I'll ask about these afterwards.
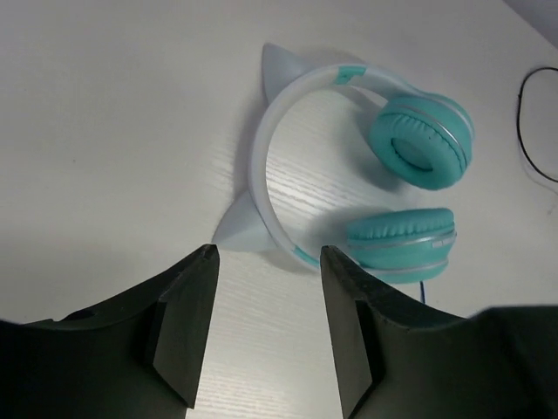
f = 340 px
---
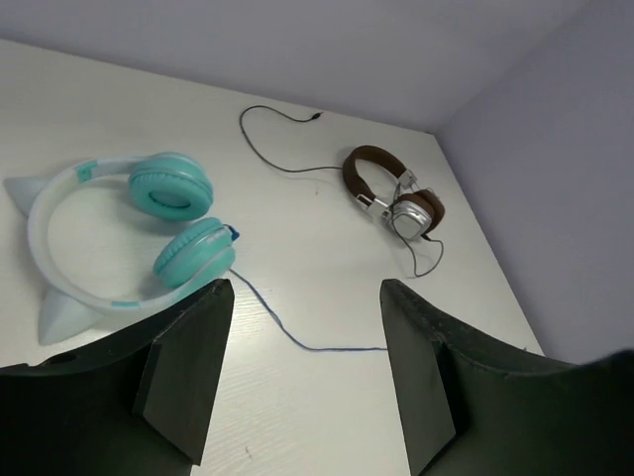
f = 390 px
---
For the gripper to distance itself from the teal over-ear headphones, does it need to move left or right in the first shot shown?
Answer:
Left.
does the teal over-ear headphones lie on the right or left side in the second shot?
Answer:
Left.
